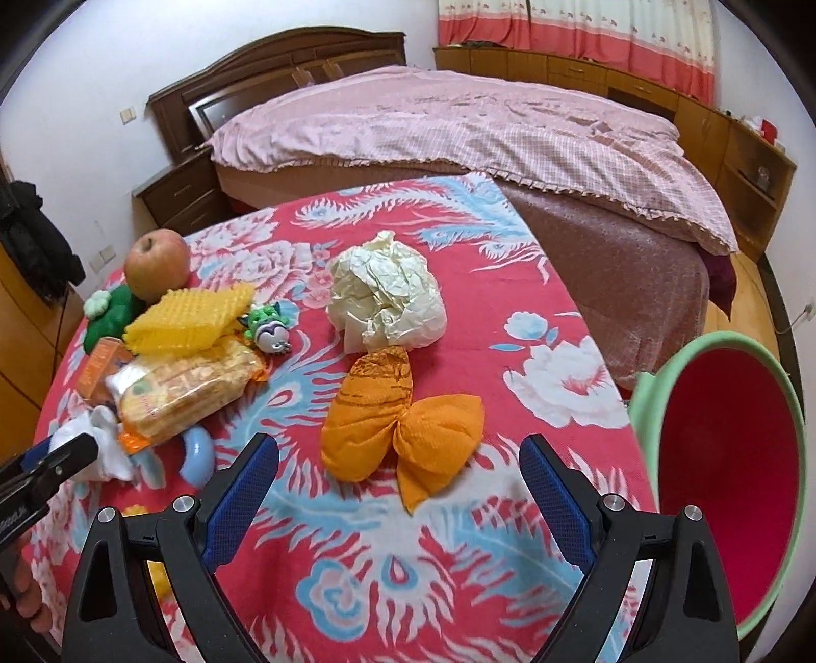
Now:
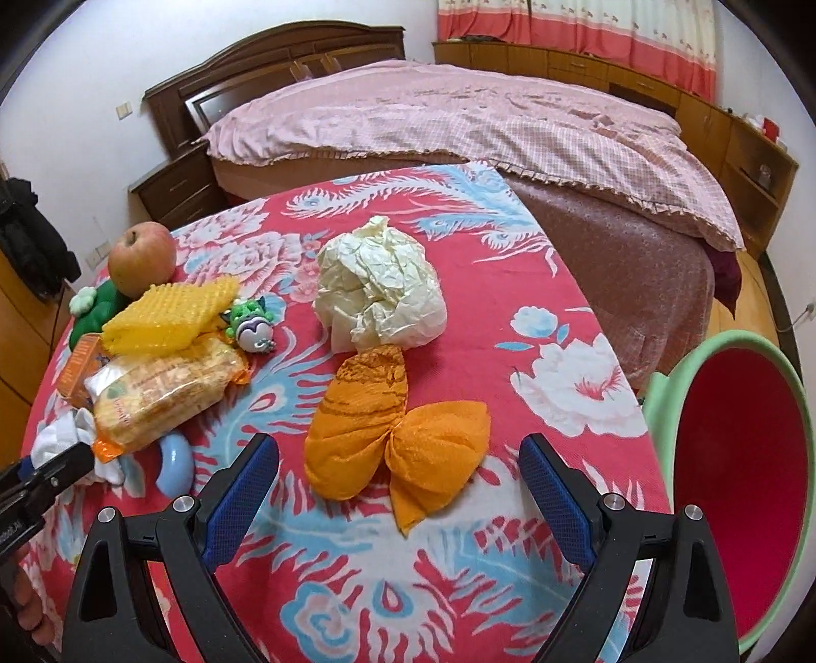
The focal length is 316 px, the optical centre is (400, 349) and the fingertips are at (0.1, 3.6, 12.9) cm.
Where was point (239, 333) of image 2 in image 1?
[258, 335]
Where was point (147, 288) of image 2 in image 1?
[164, 293]
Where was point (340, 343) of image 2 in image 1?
[352, 344]
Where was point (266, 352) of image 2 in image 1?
[283, 353]
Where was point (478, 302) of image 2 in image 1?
[475, 307]
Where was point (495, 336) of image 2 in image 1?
[490, 338]
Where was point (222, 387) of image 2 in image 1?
[243, 384]
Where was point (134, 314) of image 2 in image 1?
[157, 317]
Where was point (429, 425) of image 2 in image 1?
[431, 414]
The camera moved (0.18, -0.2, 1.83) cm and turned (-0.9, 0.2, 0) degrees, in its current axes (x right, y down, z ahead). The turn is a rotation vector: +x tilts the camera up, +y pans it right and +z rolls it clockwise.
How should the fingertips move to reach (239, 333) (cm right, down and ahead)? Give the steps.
Same point in image 1: (258, 335)
Lens distortion: too large to triangulate
Depth ≈ 15.3 cm
Right of the camera ≈ -8.6 cm
Down from the camera ≈ -0.9 cm
From the fingertips = (right, down, depth) − fingertips = (-8.6, -0.9, 15.3) − (0.1, 3.6, 12.9) = (-8.7, -4.5, 2.4) cm
Between the fingers? no
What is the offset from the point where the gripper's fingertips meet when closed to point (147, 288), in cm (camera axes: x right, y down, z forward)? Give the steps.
Same point in image 1: (164, 293)
Lens distortion: too large to triangulate
Depth ≈ 20.1 cm
Right of the camera ≈ -21.5 cm
Down from the camera ≈ -5.2 cm
From the fingertips = (right, down, depth) − fingertips = (-21.5, -5.2, 20.1) − (0.1, 3.6, 12.9) = (-21.6, -8.8, 7.2) cm
Between the fingers? no
